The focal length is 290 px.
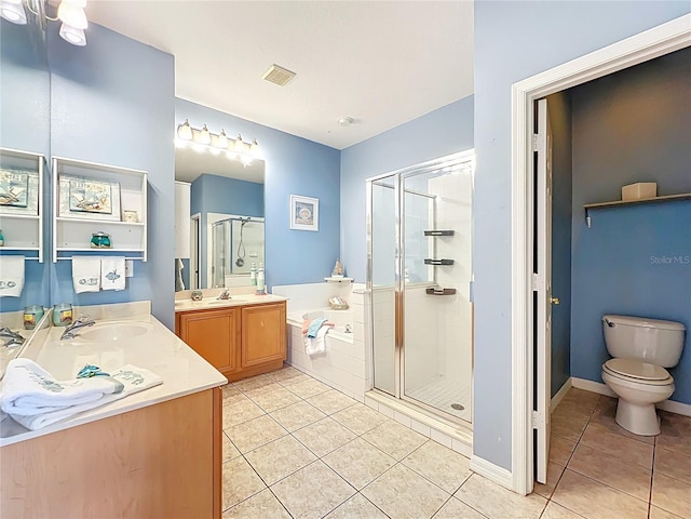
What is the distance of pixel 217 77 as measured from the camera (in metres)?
2.40

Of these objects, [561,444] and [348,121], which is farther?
[348,121]

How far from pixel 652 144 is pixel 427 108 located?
1.86 meters

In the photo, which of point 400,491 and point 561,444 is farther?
point 561,444

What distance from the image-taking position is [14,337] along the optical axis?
110 centimetres

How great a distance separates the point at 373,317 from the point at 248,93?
228cm

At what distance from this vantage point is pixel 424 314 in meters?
2.82

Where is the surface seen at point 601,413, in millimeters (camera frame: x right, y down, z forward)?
(1990, 1194, 2273)

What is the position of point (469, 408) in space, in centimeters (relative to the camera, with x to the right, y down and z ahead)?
(92, 111, 219)

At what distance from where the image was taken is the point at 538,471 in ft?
5.07

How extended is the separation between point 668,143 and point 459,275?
6.16ft

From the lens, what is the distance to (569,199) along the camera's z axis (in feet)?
8.91

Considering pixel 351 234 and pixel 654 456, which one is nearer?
pixel 654 456

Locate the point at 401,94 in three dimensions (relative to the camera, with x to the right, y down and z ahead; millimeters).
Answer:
(512, -1517, 2699)

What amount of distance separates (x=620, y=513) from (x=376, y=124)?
345 centimetres

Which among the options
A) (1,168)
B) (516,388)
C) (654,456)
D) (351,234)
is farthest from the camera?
(351,234)

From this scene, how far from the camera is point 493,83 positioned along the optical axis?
61.8 inches

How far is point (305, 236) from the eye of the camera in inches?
143

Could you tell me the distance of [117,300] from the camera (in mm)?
2020

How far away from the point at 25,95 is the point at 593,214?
400 cm

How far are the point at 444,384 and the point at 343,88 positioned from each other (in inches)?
109

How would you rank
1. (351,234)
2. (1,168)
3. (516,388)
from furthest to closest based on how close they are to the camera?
(351,234), (516,388), (1,168)

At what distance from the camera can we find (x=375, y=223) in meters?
2.85
